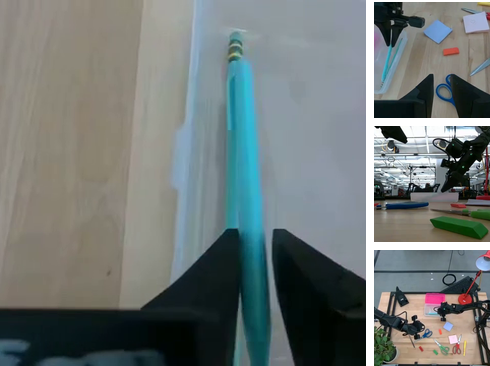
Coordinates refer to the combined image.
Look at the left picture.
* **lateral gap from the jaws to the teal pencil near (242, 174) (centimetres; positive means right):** -0.4
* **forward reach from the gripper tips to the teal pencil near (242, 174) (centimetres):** 1.2
